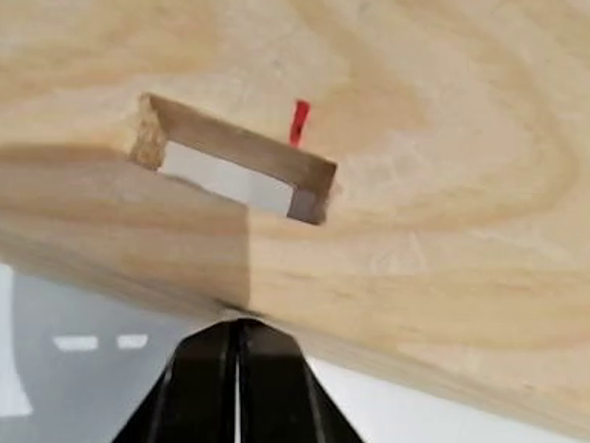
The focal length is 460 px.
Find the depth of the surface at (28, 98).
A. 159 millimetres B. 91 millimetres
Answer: B.
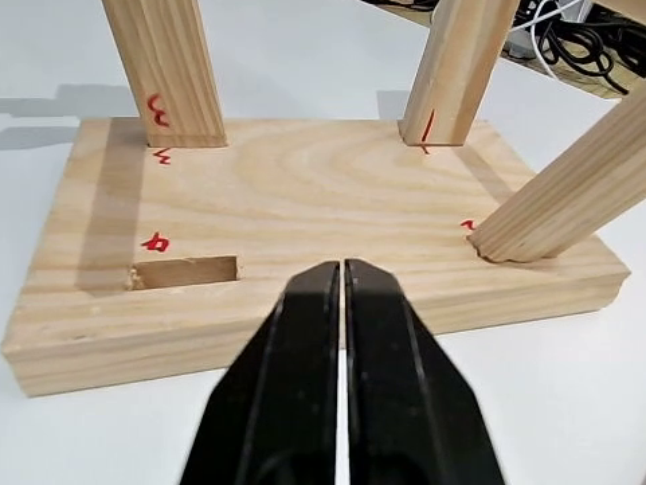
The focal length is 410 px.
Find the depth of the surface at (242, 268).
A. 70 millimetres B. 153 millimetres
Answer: B.
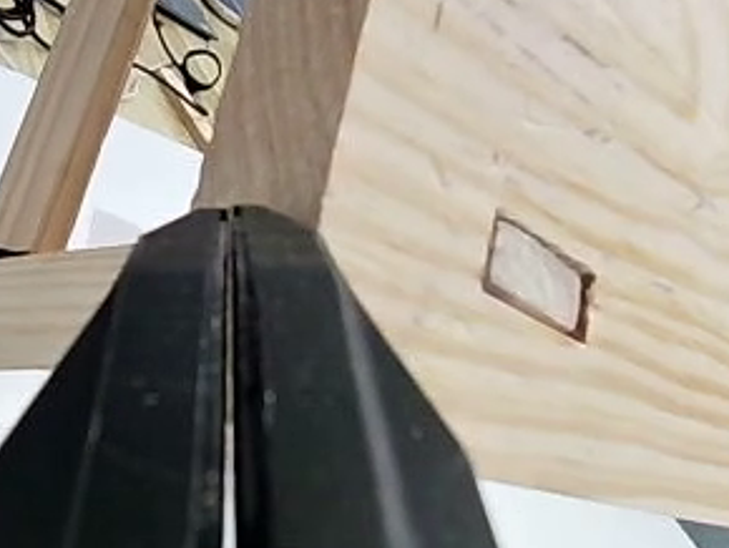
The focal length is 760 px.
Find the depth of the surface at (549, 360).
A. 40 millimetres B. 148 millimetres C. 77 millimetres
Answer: B.
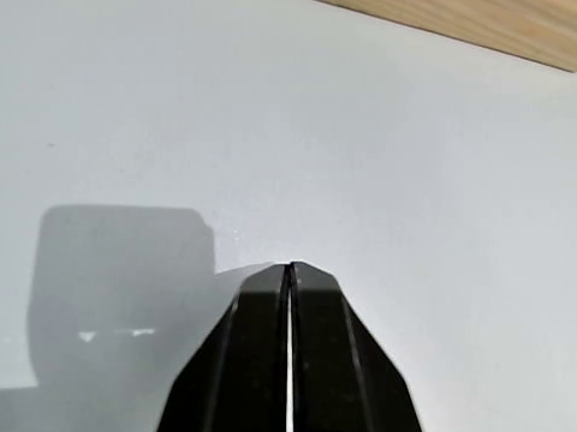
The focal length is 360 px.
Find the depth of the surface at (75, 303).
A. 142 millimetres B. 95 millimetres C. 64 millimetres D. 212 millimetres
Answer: B.
